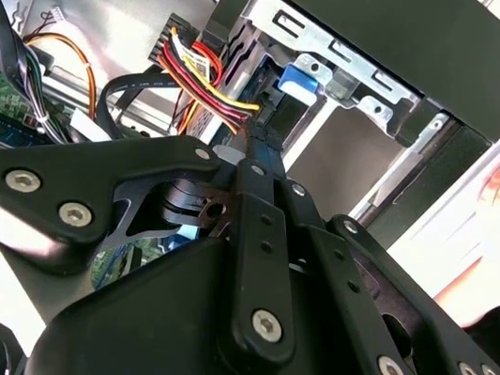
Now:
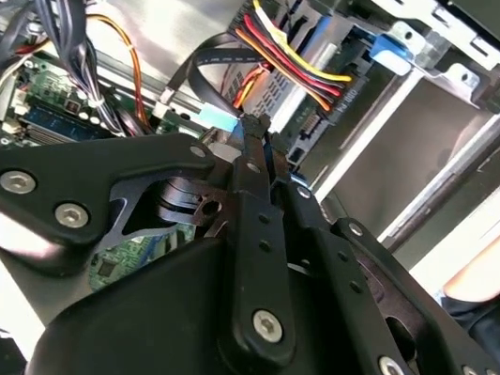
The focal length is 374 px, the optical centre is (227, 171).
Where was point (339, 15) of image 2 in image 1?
[259, 44]
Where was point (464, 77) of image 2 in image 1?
[377, 109]
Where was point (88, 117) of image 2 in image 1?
[45, 132]
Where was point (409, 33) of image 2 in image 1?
[315, 64]
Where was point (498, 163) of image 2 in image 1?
[413, 196]
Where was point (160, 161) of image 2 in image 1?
on the gripper
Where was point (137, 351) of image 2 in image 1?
on the gripper
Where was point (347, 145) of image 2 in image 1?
hidden
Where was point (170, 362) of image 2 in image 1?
on the gripper
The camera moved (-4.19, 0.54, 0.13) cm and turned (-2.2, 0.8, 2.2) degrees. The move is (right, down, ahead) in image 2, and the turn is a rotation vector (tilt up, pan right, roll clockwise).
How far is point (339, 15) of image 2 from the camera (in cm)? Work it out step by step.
Same point in image 1: (259, 44)
Lens distortion: small
Without the rotation = (259, 44) rotated by (2.2, -0.8, -2.2) degrees = (249, 27)
Disparity in x = 249 - 339 = -90 px
Pixels from centre = 249 - 227 = 22 px
Depth = (focal length * move right - pixels from centre * move ahead) / disparity = (374 * (-4.19) - 22 * 0.13) / (-90) = (-1567.06 - 2.86) / (-90) = -1569.92 / (-90) = 17.4 cm
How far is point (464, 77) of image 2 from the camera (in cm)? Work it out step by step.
Same point in image 1: (377, 109)
Lens distortion: small
Without the rotation = (377, 109) rotated by (2.2, -0.8, -2.2) degrees = (369, 89)
Disparity in x = 369 - 464 = -95 px
Pixels from centre = 369 - 227 = 142 px
Depth = (focal length * move right - pixels from centre * move ahead) / disparity = (374 * (-4.19) - 142 * 0.13) / (-95) = (-1567.06 - 18.46) / (-95) = -1585.52 / (-95) = 16.7 cm
